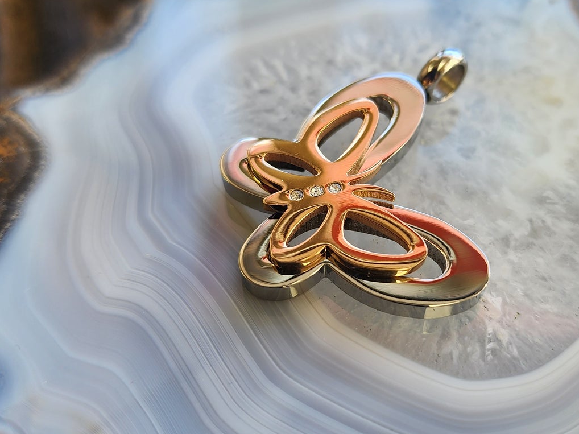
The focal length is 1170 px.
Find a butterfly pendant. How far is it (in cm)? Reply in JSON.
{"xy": [350, 207], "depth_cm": 11.6}
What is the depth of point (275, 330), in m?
0.107
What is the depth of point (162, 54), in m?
0.136
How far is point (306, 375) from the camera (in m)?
0.104
